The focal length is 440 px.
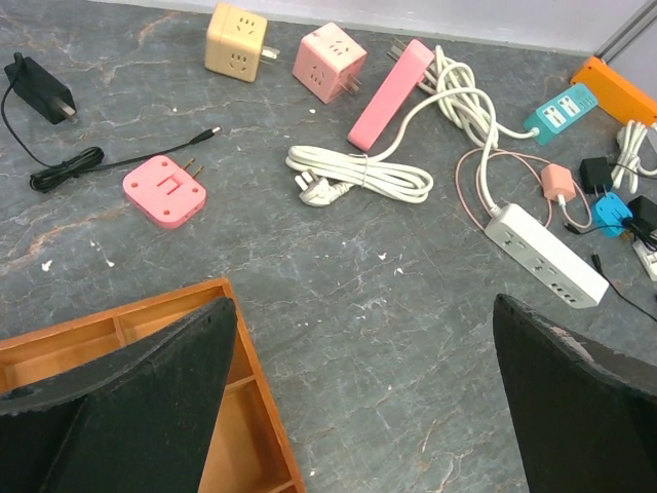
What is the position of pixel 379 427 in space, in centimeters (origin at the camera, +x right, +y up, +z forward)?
(4.9, -17.1, 41.5)

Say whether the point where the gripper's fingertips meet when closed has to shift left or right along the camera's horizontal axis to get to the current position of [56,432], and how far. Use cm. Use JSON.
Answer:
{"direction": "left", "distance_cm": 5.0}

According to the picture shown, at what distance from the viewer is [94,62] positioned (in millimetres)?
493

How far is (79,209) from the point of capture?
16.74 inches

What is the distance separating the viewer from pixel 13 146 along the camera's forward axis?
0.433 meters

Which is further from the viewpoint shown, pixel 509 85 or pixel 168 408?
pixel 509 85

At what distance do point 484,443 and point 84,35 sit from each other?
23.79 inches

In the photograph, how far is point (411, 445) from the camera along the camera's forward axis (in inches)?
16.40

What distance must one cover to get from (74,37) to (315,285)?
37.2cm

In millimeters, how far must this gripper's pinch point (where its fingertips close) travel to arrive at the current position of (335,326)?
303

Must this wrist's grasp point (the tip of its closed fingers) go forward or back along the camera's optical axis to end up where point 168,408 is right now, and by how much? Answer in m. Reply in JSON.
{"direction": "back", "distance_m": 0.049}

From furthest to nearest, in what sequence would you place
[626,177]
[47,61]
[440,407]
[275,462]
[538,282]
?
[626,177] > [538,282] > [47,61] > [440,407] > [275,462]

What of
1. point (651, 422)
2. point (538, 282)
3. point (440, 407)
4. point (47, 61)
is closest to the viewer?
point (651, 422)

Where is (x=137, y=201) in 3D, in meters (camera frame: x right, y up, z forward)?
(-0.177, 0.041, 0.429)

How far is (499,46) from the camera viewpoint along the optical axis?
2.381ft

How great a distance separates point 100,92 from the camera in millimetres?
480

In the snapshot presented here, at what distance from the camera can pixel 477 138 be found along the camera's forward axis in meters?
0.589

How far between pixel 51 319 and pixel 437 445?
1.182ft

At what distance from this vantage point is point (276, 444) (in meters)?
0.348

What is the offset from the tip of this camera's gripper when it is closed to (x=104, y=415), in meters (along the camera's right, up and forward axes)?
(-0.049, -0.009, -0.072)

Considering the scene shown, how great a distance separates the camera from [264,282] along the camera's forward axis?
44.4 centimetres

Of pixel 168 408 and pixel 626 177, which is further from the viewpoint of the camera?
pixel 626 177

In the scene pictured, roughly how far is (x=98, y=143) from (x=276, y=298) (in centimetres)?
23.3

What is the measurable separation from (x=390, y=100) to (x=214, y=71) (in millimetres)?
208

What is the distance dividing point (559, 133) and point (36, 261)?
707mm

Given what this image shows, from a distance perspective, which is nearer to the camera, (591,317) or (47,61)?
(47,61)

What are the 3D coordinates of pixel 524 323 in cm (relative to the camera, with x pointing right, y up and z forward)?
(5.2, -2.1, 11.5)
